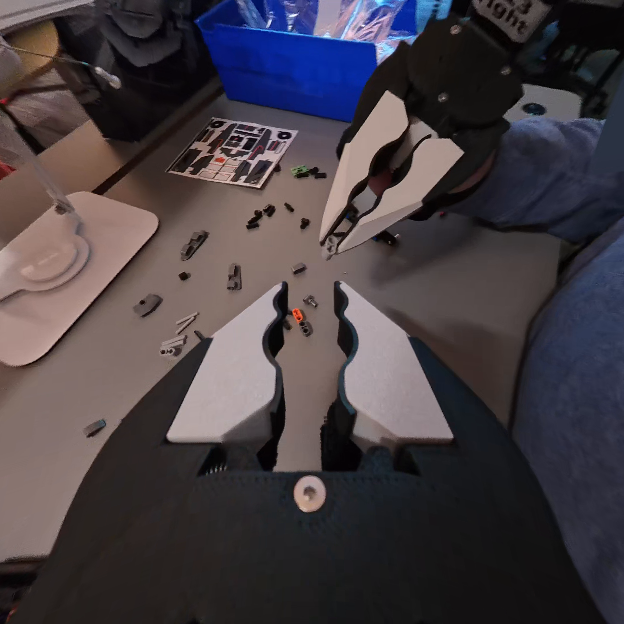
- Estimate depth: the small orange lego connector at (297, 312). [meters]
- about 0.274 m
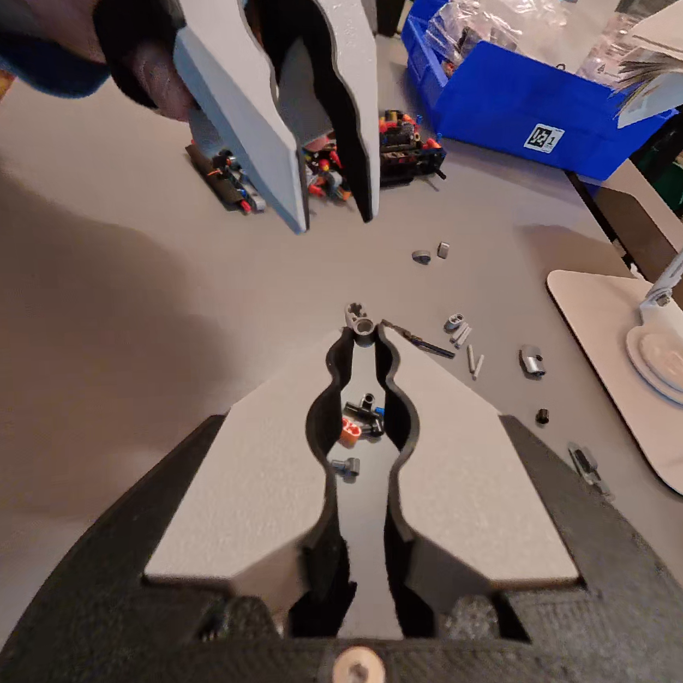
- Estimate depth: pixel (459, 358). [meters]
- about 0.314 m
